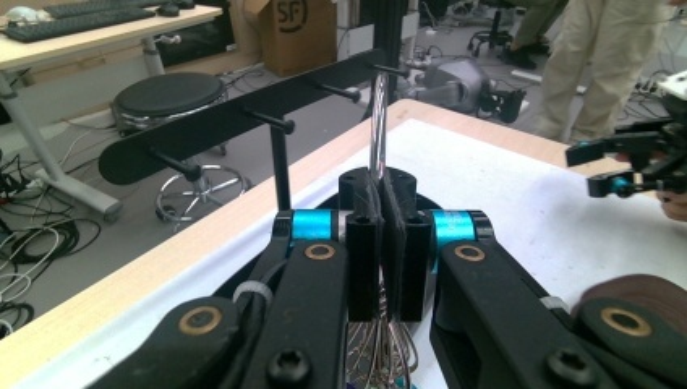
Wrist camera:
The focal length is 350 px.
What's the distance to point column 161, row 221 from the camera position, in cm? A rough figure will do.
Around 134 centimetres

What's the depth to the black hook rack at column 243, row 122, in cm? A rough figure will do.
Around 23 centimetres

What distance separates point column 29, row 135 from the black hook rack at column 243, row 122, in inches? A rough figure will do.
Around 62 inches

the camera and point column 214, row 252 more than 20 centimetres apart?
Yes

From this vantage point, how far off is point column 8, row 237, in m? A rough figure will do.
Around 1.23 metres

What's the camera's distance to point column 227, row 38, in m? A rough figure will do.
Around 2.52 metres

